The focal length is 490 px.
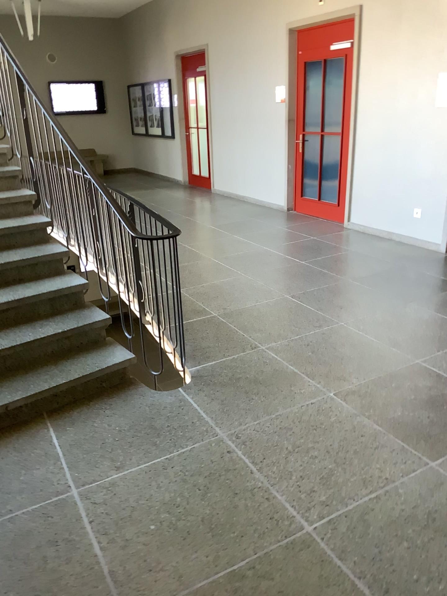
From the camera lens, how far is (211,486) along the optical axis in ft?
6.90

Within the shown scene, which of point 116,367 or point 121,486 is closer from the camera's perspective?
point 121,486

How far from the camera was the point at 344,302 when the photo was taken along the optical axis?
156 inches

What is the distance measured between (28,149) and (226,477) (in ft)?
10.9

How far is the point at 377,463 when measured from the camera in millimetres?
2203

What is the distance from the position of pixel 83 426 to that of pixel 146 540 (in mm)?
850

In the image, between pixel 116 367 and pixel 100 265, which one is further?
pixel 100 265

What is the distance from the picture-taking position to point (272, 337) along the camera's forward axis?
3.42 metres

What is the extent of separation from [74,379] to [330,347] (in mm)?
1624

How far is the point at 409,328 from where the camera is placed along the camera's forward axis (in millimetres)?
3488

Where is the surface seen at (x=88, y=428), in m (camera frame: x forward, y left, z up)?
(2.52, 0.68, -0.70)

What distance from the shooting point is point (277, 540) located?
71.9 inches

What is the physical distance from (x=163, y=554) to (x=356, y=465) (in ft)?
3.02

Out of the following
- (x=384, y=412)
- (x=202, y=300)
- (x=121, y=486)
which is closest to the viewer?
(x=121, y=486)

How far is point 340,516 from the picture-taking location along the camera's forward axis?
6.31 feet

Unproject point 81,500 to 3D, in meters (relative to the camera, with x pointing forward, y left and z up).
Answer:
(2.05, 0.58, -0.87)

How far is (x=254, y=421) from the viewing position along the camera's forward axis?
2.53 meters

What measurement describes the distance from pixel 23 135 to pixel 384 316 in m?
3.24

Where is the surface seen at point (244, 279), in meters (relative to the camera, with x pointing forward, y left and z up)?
(4.55, -0.20, 0.11)

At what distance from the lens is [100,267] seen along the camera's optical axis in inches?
122

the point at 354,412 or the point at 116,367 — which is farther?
the point at 116,367

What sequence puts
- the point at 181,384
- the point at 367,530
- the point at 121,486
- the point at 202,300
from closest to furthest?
the point at 367,530 → the point at 121,486 → the point at 181,384 → the point at 202,300

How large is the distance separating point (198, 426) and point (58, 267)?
162 cm
